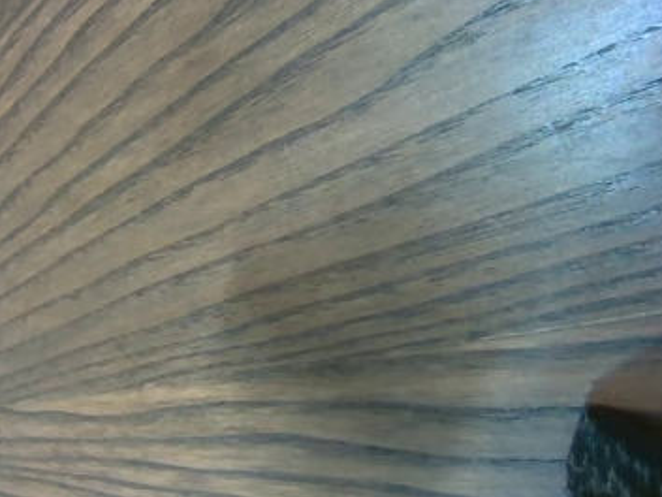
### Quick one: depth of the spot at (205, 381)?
14.9 centimetres

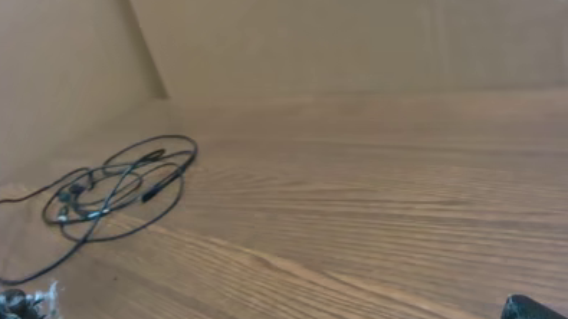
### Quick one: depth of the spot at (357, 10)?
67.9 centimetres

